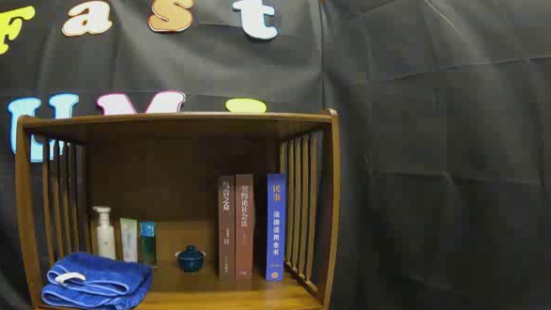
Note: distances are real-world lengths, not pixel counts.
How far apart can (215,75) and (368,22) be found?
771 millimetres

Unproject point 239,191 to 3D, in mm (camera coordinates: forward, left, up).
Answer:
(661, 77, -90)

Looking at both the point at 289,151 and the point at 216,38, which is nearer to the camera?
the point at 289,151

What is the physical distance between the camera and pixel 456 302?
706mm

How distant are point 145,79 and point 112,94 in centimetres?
16.0

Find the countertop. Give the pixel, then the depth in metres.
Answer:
(219, 302), 0.496 metres

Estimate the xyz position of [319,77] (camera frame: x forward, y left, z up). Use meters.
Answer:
(1.452, -0.227, 0.432)

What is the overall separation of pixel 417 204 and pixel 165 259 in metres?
0.807

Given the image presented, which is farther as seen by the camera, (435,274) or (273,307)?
(435,274)

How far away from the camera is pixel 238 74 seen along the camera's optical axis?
1.327m

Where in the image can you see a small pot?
(189,257)

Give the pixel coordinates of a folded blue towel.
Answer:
(96, 285)

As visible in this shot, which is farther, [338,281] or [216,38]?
[216,38]

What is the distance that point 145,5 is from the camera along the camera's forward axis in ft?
4.102

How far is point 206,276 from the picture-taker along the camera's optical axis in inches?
25.11

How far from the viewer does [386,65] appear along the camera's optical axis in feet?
3.774

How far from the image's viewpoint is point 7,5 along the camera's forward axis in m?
0.929

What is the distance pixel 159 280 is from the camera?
589 millimetres

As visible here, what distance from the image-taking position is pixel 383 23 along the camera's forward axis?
1.180m

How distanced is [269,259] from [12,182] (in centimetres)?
104.0
